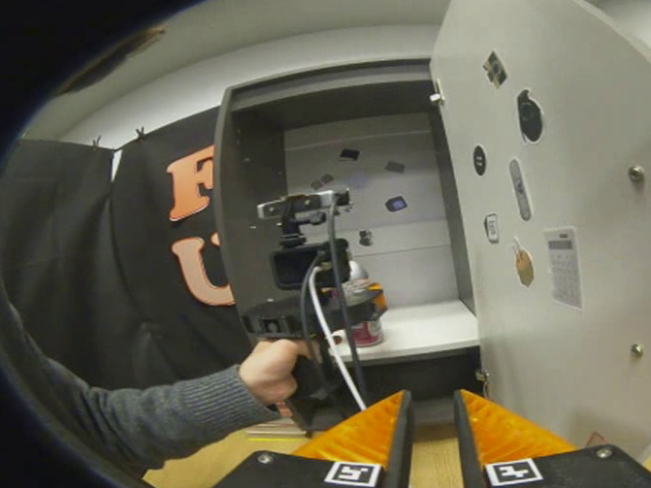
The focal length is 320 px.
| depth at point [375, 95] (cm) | 58.9 |
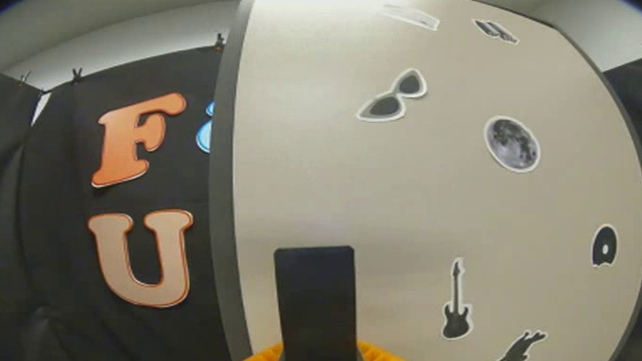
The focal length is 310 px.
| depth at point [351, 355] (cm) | 10.7 |
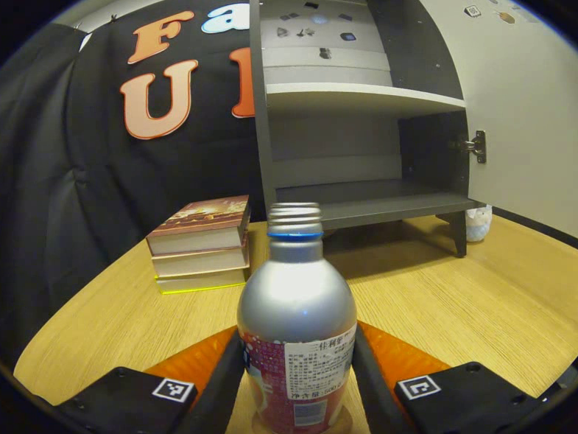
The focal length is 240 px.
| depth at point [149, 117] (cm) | 68.0 |
